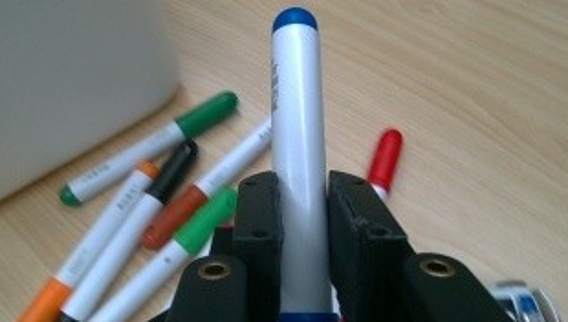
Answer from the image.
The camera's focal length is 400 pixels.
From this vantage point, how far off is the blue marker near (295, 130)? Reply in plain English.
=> That's 9.4 centimetres.
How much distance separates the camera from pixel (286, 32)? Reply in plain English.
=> I'd estimate 10.7 centimetres.
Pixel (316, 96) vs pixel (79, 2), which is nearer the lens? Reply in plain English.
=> Going with pixel (316, 96).
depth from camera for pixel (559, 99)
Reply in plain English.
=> 29.1 centimetres from the camera.
